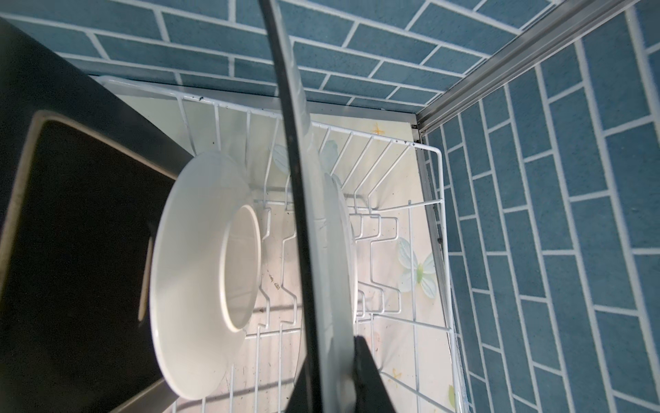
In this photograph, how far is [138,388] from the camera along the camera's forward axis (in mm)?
142

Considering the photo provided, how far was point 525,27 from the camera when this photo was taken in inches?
11.74

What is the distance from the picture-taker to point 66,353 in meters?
0.107

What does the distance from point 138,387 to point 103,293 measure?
6.3 cm

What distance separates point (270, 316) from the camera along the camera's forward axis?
29.3cm

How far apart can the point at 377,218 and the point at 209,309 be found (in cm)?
28.2

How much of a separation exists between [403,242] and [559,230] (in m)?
0.205

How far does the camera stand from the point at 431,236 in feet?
1.477

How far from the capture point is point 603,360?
0.279 m

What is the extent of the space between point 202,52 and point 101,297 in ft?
0.841

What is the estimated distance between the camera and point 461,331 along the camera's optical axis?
1.525 feet

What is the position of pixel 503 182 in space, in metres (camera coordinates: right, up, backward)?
(0.267, 0.051, -0.371)

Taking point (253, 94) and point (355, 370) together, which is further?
point (253, 94)

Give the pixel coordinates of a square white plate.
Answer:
(332,286)

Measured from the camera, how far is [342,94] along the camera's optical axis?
0.379 m

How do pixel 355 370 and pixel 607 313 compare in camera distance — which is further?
pixel 607 313

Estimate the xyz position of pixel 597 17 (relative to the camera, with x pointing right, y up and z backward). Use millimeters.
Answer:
(293, 210, -261)

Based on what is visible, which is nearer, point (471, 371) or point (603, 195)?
point (603, 195)
